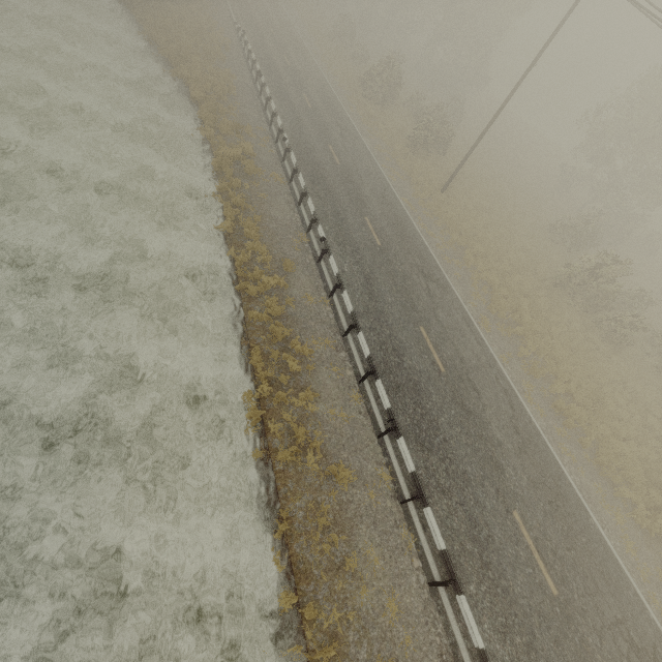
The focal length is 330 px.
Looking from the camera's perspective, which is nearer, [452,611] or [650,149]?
[452,611]

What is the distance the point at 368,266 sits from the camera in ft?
51.6

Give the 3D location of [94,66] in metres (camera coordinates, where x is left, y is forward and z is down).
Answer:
(13.48, 18.88, -15.07)

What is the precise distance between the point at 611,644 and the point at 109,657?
1296cm

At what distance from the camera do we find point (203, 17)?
2752 cm

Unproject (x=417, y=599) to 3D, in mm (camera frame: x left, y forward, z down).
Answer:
(-2244, 8602, 6975)

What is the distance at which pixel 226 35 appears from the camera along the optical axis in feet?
91.5

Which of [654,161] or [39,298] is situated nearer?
[39,298]

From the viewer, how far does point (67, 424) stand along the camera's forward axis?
8.62m

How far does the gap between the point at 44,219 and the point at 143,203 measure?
3481 mm

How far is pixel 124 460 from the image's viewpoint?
860cm

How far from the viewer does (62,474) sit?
26.2ft

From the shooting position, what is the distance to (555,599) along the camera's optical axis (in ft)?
31.5

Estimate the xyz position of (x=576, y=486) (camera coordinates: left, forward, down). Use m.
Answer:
(-9.35, 12.59, 5.92)

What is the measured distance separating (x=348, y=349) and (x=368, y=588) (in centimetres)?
718

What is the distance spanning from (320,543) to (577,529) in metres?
9.24

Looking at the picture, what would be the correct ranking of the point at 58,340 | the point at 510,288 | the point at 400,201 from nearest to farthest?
1. the point at 58,340
2. the point at 510,288
3. the point at 400,201

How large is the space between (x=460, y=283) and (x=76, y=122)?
67.9ft

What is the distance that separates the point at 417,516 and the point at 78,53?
29.0 m

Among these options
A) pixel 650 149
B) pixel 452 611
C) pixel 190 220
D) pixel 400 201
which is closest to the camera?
pixel 452 611

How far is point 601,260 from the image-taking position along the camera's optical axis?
68.2 feet
